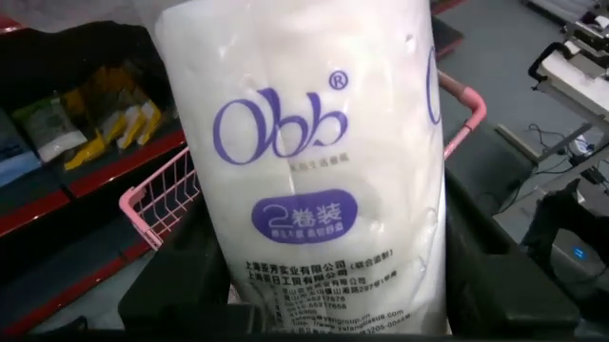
Camera-to-surface at [582, 184] range?
1.54 metres

What's the distance to the surface at [484, 60] from the camera position?
2.36 metres

please estimate depth for the surface at [104, 161]
0.78 metres

is the camera less than 1 metre away from the surface at [549, 154]
nope

What's the camera's distance to the surface at [488, 200]?
1.65 metres

